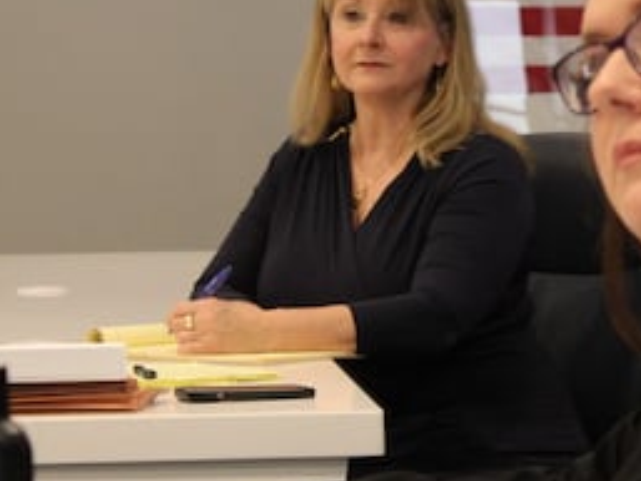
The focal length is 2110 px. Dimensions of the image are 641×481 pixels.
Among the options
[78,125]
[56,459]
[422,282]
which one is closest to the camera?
[56,459]

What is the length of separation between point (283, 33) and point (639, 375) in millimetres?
2159

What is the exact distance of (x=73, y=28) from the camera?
207 inches

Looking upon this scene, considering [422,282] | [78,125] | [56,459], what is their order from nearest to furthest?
[56,459]
[422,282]
[78,125]

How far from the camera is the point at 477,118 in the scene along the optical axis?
3.59 m

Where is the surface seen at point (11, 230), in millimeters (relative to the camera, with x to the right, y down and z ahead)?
(-760, -24, 5279)

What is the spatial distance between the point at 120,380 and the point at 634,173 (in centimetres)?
119

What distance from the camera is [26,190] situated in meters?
5.26

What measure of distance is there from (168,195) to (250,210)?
1603mm

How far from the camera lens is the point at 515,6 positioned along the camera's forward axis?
5.36 metres

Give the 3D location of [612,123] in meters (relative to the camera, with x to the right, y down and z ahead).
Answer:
(0.21, -0.09, 1.52)

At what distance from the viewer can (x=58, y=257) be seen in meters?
4.67

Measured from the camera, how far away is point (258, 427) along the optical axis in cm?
253

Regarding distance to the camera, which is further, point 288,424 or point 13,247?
point 13,247

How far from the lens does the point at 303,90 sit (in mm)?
3748

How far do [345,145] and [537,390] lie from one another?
1.92 feet

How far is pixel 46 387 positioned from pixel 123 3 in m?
2.79

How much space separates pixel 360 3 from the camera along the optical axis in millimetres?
3635

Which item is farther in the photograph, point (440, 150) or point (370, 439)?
point (440, 150)

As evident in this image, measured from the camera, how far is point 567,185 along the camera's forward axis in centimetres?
351

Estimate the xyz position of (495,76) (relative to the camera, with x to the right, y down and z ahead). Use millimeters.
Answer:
(445, -420, 5375)

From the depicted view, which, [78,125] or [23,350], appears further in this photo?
[78,125]

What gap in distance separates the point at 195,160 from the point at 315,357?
7.01ft
